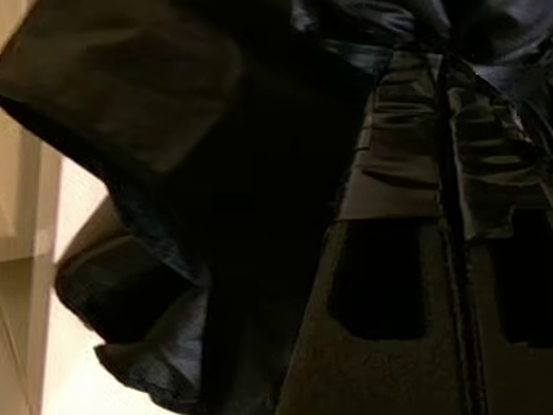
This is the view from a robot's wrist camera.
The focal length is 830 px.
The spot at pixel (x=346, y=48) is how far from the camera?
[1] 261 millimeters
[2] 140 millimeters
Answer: [2]
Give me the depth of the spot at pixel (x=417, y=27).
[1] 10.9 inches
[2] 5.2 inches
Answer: [2]
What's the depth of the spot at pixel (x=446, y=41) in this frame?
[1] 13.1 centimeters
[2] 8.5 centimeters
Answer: [1]
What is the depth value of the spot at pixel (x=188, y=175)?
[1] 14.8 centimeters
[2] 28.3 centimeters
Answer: [1]
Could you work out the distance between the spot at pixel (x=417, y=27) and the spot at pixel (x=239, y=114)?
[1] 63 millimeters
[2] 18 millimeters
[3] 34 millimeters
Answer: [3]
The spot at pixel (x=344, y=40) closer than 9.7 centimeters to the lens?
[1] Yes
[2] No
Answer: [2]
